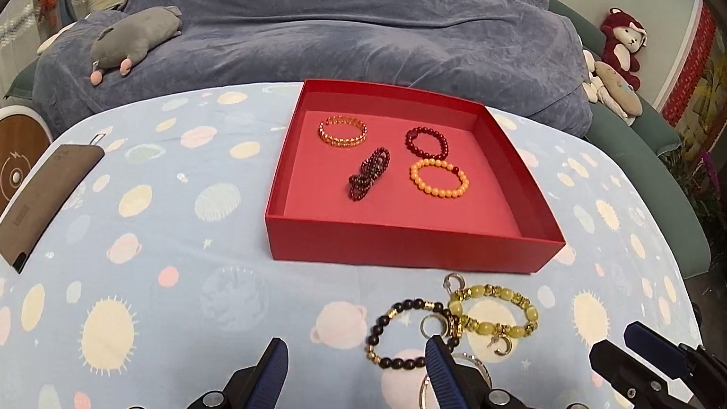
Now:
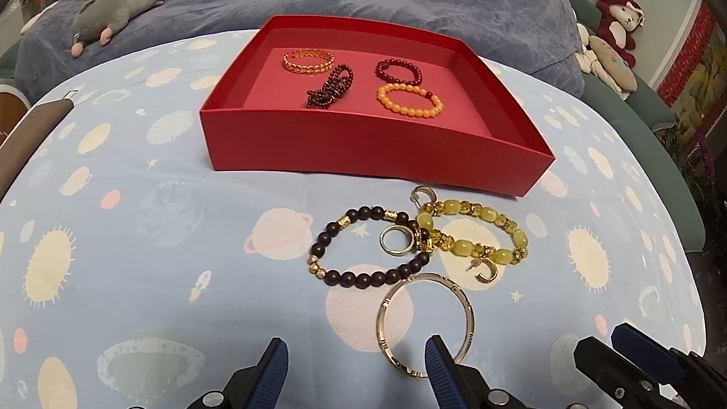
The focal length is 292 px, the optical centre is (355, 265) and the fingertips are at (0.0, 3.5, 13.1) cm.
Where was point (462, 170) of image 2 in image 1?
[485, 258]
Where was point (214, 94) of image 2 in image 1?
[274, 195]
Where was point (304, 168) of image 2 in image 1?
[354, 261]
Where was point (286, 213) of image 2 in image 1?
[344, 306]
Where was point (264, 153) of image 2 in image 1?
[321, 251]
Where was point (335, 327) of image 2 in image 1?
[388, 401]
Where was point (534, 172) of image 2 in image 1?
[547, 254]
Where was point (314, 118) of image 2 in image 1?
[363, 228]
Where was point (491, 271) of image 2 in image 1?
[507, 345]
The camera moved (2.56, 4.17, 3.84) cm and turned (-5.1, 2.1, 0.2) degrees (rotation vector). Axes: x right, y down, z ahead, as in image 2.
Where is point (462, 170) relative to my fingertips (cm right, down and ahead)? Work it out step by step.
In image 1: (485, 258)
Lens distortion: too large to triangulate
Depth ≈ 18.6 cm
Right of the camera ≈ 7.5 cm
Down from the camera ≈ -6.6 cm
From the fingertips = (right, down, depth) − fingertips = (7.5, -6.6, 18.6) − (0.0, 3.5, 13.1) = (7.5, -10.1, 5.5) cm
Between the fingers? no
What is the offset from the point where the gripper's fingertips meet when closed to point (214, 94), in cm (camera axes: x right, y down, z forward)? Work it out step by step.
In image 1: (274, 195)
Lens distortion: too large to triangulate
Depth ≈ 14.7 cm
Right of the camera ≈ -8.9 cm
Down from the camera ≈ -10.9 cm
From the fingertips = (right, down, depth) − fingertips = (-8.9, -10.9, 14.7) − (0.0, 3.5, 13.1) = (-8.9, -14.4, 1.6) cm
Between the fingers? no
